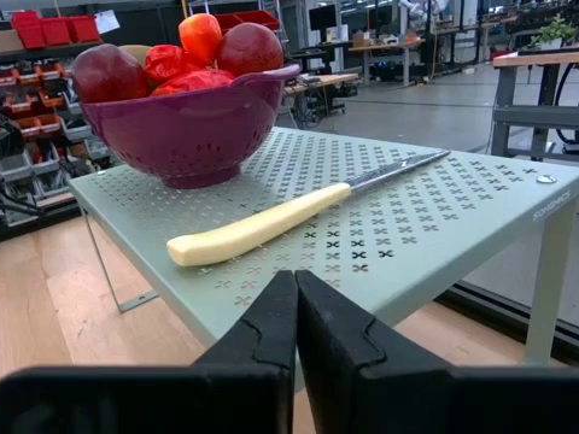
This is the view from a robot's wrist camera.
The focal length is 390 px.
Operator: distance camera pixel (127, 154)
Answer in centimetres. No need to be exact.
Robot: 25 centimetres
Operator: camera to pixel (241, 262) distance pls
Answer in centimetres. No need to be exact.
Robot: 17 centimetres
Operator: depth of pixel (215, 186)
Answer in centimetres. No need to be exact.
Robot: 28 centimetres
Operator: Pixel (224, 40) nearer to the lens than pixel (25, 256)? (yes/no)
Robot: yes
Operator: In this picture, how far from the camera is pixel (111, 306) in centimetres? No need to be exact.
Robot: 42 centimetres
Operator: Say the depth of pixel (18, 282). Answer in centimetres. No need to be exact.
Robot: 49 centimetres
